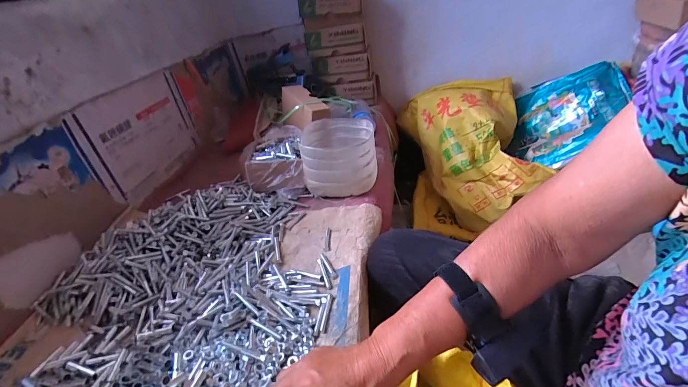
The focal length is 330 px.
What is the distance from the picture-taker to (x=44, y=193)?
1.812ft

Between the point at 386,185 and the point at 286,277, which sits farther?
the point at 386,185

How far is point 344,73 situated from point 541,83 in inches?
24.68

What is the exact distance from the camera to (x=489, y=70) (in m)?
1.122

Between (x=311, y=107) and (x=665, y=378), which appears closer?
(x=665, y=378)

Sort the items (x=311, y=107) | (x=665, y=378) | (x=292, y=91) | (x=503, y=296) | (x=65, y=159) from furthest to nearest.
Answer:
1. (x=292, y=91)
2. (x=311, y=107)
3. (x=65, y=159)
4. (x=503, y=296)
5. (x=665, y=378)

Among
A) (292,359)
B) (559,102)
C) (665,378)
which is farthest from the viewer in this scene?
(559,102)

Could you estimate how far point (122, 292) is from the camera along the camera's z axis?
0.516m

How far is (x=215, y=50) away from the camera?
1.040 m

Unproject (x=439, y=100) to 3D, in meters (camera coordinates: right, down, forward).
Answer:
(0.300, -0.292, 1.038)

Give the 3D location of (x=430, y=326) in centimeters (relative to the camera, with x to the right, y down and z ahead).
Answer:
(8.3, 12.8, 31.7)

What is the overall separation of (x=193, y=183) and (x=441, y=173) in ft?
2.340

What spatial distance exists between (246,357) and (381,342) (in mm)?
172

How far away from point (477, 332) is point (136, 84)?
2.695ft

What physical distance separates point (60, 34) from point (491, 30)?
110.0cm

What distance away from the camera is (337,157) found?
62.0 centimetres

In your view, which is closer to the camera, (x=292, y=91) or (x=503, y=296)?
(x=503, y=296)

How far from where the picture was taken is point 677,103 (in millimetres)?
212

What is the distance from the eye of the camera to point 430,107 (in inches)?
41.16

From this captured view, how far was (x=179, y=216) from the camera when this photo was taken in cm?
61.1

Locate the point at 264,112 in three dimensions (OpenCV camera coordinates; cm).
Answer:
(-23.9, -24.4, 99.7)

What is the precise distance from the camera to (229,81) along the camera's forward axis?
43.49 inches

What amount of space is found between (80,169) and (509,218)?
2.367ft
